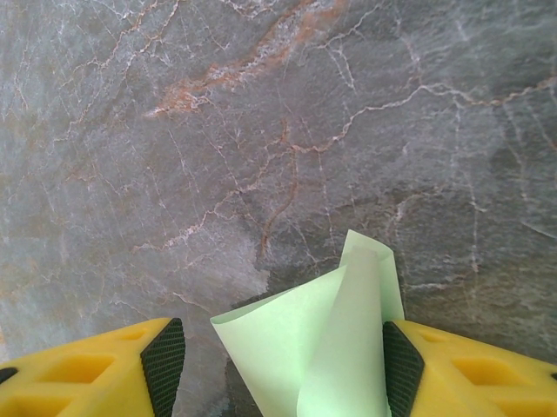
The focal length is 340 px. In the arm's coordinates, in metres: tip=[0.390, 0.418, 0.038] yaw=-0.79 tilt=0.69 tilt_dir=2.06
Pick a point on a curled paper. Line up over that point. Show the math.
Curled paper: at (297, 347)
Spot straight below the gripper: (314, 308)
Offset right in the picture ≈ -0.006 m
Offset up in the picture ≈ -0.017 m
Picture right, in the arm's axes = (cos(yaw), sin(yaw)) = (cos(-0.79), sin(-0.79)) = (0.704, -0.710)
Picture up, in the arm's axes = (-sin(yaw), cos(yaw)) = (0.710, 0.704)
Move = offset right × picture right + offset up × picture up = -0.006 × (0.704, -0.710) + (-0.017) × (0.710, 0.704) = (-0.016, -0.008) m
Target = tip + move = (0.390, 0.418) + (-0.016, -0.008) = (0.374, 0.410) m
Distance to move = √((-0.016)² + (-0.008)²) = 0.018 m
Lined up to begin with (within 0.02 m)? 0.018 < 0.02, so yes
